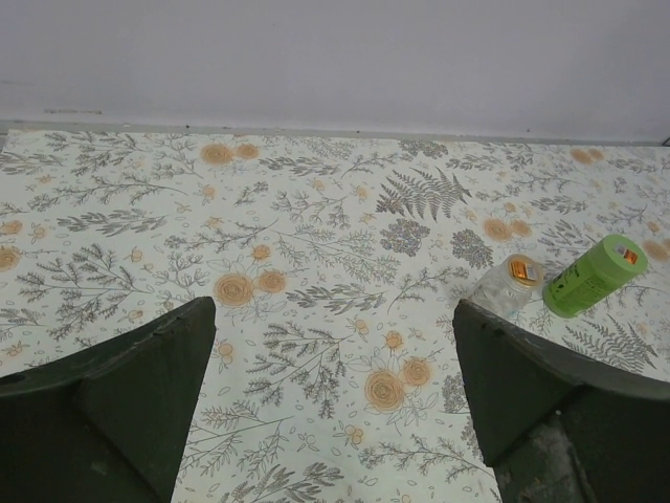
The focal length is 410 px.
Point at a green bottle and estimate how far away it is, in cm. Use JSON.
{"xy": [615, 261], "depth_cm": 41.2}
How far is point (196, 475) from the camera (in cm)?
32.4
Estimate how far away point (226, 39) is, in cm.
47.7
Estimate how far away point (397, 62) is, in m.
0.549
